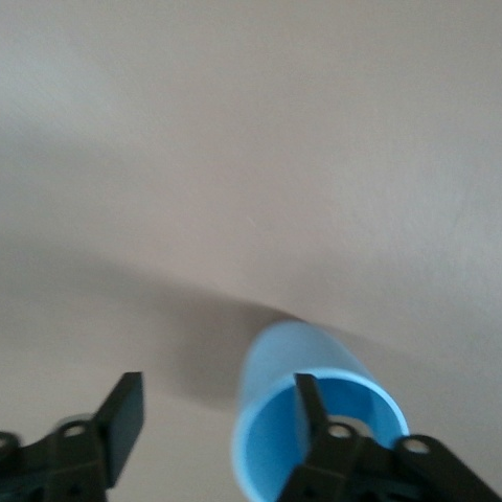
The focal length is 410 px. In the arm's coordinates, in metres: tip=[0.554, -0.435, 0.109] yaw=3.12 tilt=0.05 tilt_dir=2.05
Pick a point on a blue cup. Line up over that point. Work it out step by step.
Blue cup: pixel (292, 347)
Where the gripper would land: (223, 330)
Error right in the image ≈ 0.037 m
Error up in the image ≈ 0.009 m (as if seen from straight overhead; perspective puts the point's pixel below the landing spot)
Image right, in the arm's axes = (cos(yaw), sin(yaw)) = (cos(3.12), sin(3.12)) = (-1.000, 0.022)
Image up, in the arm's axes = (-sin(yaw), cos(yaw)) = (-0.022, -1.000)
Move = error right × image right + error up × image up = 0.037 × (-1.000, 0.022) + 0.009 × (-0.022, -1.000) = (-0.037, -0.008) m
New position = tip + move = (0.554, -0.435) + (-0.037, -0.008) = (0.517, -0.443) m
Distance to move = √((-0.037)² + (-0.008)²) = 0.038 m
Lined up before moving (within 0.02 m)? 0.038 ≥ 0.02, so no
